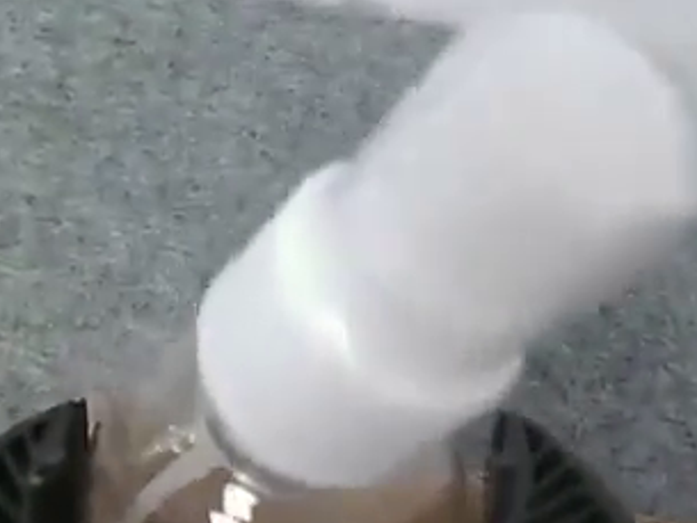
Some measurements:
depth at pixel (90,202)	241 mm.
pixel (78,457) depth	121 mm.
pixel (691,364) camera range	243 mm.
depth at pixel (167,453)	116 mm.
viewer distance to pixel (421,23)	282 mm.
